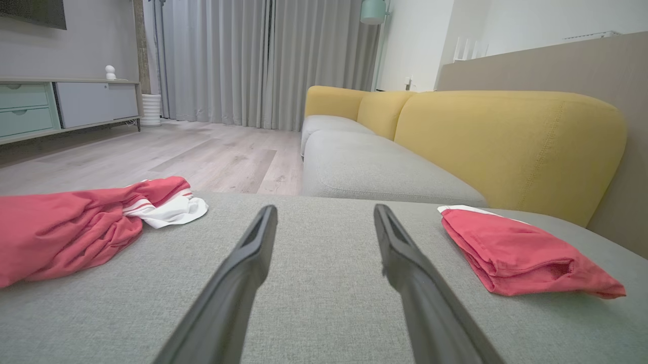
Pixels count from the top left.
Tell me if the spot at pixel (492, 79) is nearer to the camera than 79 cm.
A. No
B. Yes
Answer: A
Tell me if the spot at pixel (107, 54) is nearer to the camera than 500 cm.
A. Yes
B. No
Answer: A
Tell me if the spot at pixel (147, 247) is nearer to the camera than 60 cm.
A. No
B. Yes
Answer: B
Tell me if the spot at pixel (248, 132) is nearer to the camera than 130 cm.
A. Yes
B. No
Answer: B
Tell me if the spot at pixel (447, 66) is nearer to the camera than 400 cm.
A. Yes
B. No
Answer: A
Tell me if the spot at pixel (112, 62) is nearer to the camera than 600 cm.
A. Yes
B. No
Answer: A
